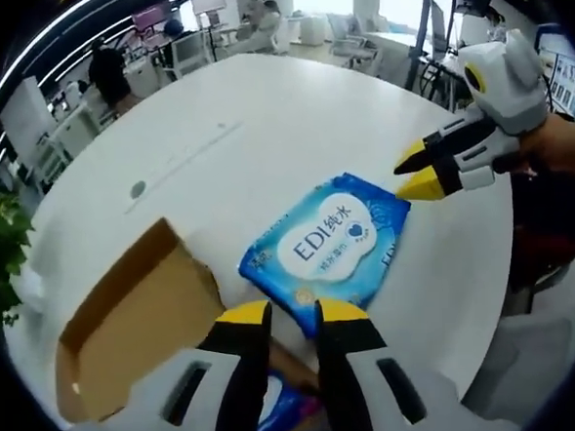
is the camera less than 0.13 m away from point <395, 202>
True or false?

False

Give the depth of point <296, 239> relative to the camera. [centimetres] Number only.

19.8

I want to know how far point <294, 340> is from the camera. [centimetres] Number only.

18.1

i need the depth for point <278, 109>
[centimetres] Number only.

40.1

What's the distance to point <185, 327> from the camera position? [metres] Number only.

0.180

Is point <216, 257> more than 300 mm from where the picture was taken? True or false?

False

